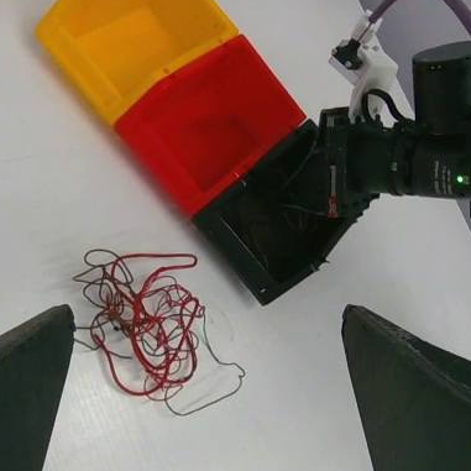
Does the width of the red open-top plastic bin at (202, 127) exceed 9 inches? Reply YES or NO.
NO.
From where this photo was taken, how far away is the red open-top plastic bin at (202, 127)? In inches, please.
Looks like 22.3 inches.
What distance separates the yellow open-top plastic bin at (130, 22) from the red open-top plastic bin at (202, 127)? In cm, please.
I'd say 14.9 centimetres.
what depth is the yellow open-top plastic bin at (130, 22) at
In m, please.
0.564 metres.
